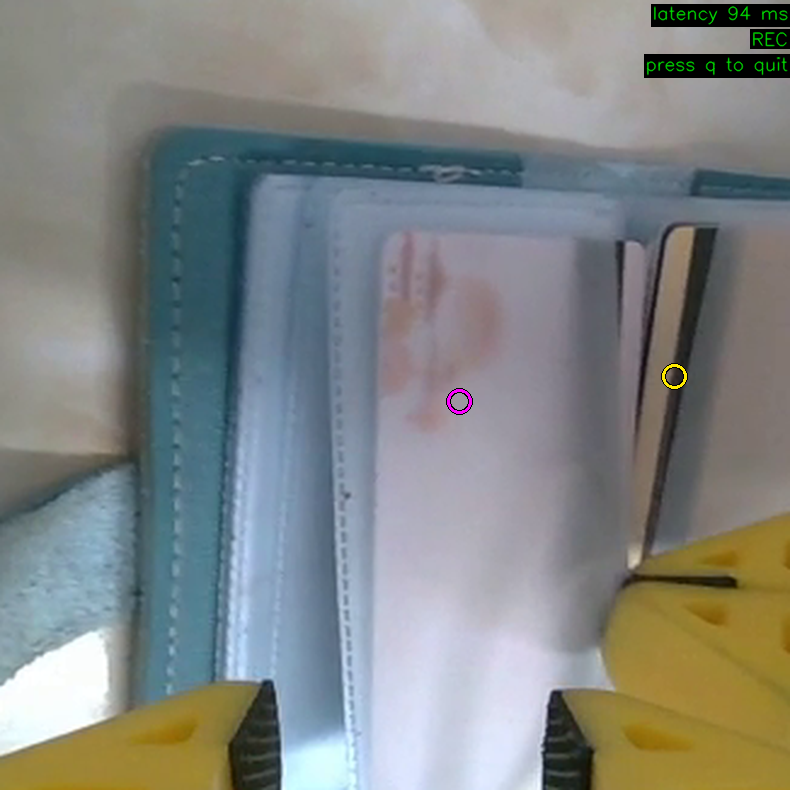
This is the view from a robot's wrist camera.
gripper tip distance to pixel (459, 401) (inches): 2
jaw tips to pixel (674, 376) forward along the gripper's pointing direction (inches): 3
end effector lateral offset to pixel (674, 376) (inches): 2 right
